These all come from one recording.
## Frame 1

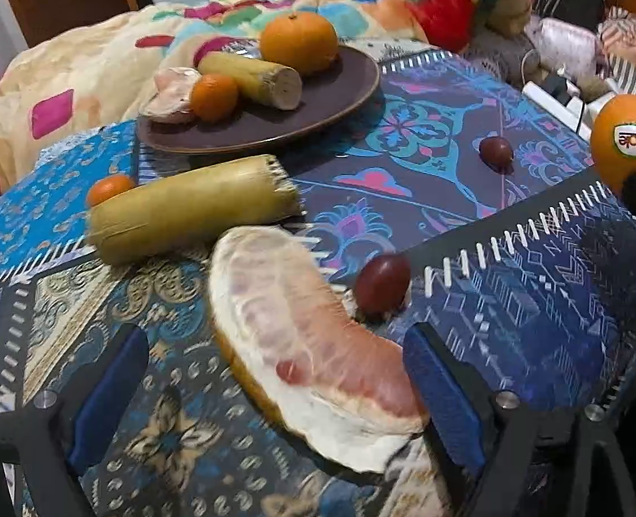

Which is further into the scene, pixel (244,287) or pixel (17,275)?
pixel (17,275)
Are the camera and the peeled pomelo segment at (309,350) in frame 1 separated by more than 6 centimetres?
yes
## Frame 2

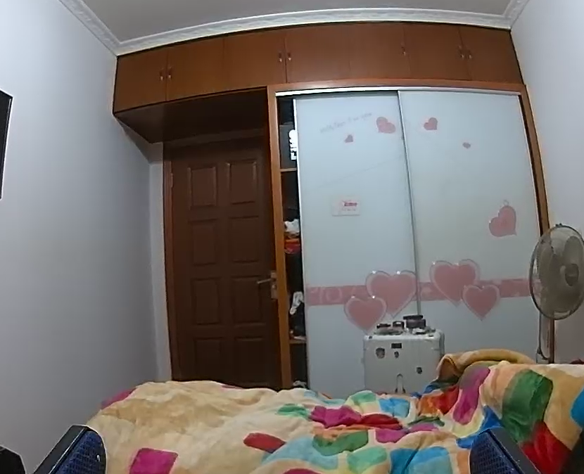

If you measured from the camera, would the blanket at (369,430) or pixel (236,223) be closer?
the blanket at (369,430)
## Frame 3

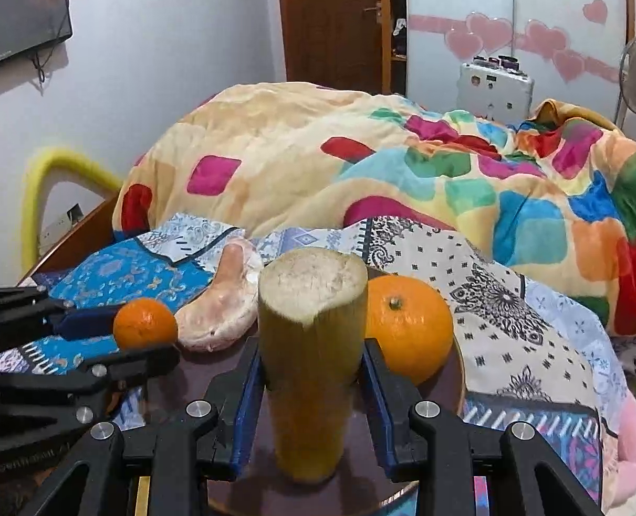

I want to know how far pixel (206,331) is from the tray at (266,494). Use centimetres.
10.8 centimetres
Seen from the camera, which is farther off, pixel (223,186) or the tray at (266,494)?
pixel (223,186)
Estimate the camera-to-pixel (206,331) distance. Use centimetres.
19.5 centimetres
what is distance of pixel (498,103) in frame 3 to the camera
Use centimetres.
122.6 centimetres
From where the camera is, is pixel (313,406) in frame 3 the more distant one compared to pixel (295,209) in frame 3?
no
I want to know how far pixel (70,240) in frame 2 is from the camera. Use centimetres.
204.2 centimetres
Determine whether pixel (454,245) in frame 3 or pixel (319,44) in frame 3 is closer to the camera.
pixel (454,245) in frame 3
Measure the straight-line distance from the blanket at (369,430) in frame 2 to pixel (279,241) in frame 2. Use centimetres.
153.3 centimetres
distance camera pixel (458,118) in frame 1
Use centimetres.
22.3 centimetres
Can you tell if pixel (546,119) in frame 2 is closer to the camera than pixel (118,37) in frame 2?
yes
